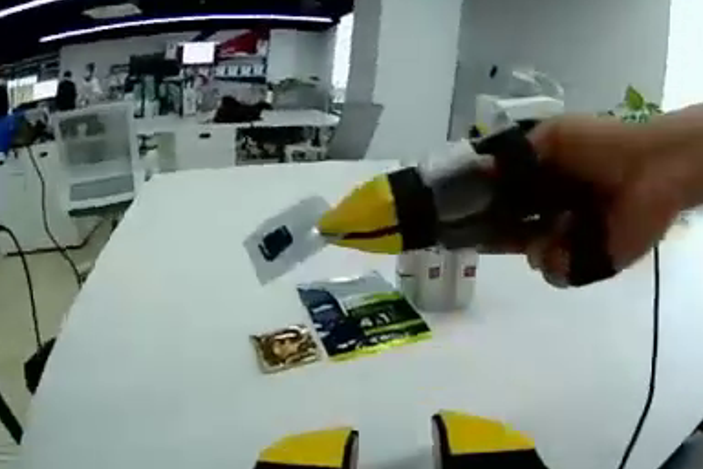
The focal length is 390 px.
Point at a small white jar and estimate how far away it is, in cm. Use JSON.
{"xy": [438, 277], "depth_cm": 43.7}
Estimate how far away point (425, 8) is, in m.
2.64
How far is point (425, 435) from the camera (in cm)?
28.2
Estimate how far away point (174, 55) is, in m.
4.19
